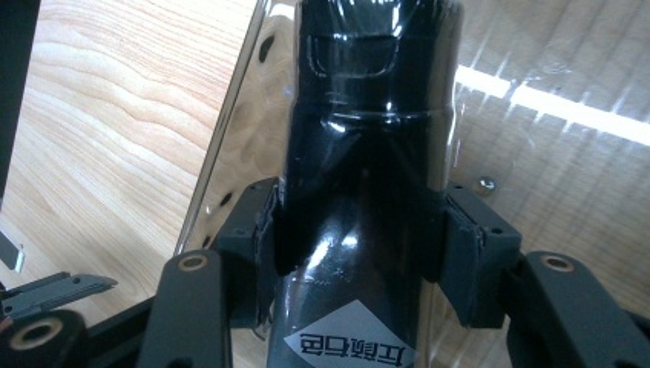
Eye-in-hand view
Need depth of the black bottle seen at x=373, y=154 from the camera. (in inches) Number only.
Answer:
2.9
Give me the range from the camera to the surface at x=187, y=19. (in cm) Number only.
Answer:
18.9
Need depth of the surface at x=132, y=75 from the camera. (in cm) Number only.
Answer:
21.1
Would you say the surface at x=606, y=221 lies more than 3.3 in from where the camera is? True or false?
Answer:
true
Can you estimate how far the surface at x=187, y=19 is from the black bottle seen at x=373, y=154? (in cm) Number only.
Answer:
17.0
